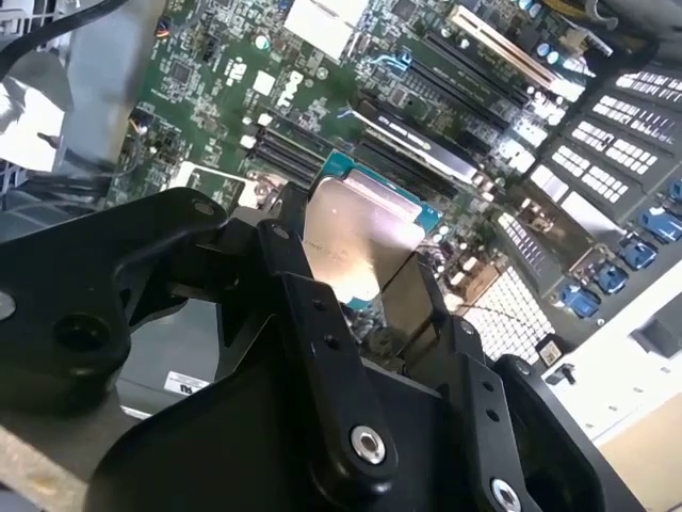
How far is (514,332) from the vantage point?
0.305 metres

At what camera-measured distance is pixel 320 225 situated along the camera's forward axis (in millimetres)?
142

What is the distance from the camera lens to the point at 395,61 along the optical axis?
0.913 ft

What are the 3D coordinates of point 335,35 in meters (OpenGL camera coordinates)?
(-0.003, 0.146, -0.279)

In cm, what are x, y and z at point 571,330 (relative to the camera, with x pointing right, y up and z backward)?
(14.2, -4.6, -25.8)

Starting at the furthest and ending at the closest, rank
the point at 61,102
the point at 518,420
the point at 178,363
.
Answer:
the point at 178,363 → the point at 61,102 → the point at 518,420

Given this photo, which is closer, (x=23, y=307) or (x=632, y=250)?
(x=23, y=307)

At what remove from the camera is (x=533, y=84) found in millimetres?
299

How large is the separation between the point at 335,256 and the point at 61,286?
9.3 cm

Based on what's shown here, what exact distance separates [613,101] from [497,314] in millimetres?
170

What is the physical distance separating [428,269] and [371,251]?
0.021 metres

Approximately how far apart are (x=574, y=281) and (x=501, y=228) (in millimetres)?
90

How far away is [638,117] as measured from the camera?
26.0 centimetres

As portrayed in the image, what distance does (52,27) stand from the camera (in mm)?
252

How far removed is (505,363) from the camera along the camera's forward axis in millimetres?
112

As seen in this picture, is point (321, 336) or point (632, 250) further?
point (632, 250)

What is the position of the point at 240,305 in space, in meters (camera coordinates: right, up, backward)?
(-0.024, -0.012, -0.103)

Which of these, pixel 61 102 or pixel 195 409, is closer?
pixel 195 409

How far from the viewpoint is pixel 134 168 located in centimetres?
32.9

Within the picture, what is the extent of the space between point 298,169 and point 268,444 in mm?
285

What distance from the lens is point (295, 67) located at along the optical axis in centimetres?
29.4

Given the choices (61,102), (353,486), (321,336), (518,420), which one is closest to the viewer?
(353,486)

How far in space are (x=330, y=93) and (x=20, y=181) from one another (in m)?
0.261
